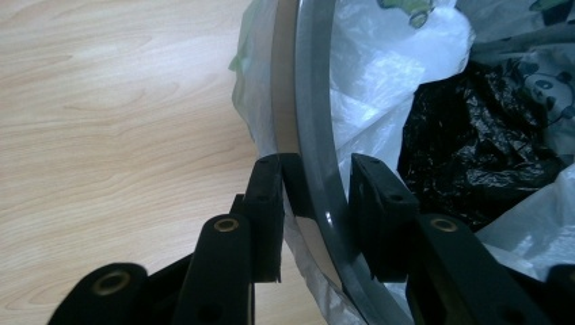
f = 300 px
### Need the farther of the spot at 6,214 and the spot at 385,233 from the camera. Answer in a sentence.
Comparing how far the spot at 6,214 and the spot at 385,233 are from the camera, the farther is the spot at 6,214.

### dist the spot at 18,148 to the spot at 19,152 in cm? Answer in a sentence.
Taking depth into account, the spot at 18,148 and the spot at 19,152 are 0.5 centimeters apart.

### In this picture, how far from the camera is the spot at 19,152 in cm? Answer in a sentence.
Looking through the camera, the spot at 19,152 is about 35.8 centimeters away.

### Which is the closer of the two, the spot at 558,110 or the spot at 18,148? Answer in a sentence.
Depth-wise, of the spot at 558,110 and the spot at 18,148, the nearer is the spot at 558,110.

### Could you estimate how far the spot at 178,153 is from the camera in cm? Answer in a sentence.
The estimated depth of the spot at 178,153 from the camera is 37.4 centimeters.

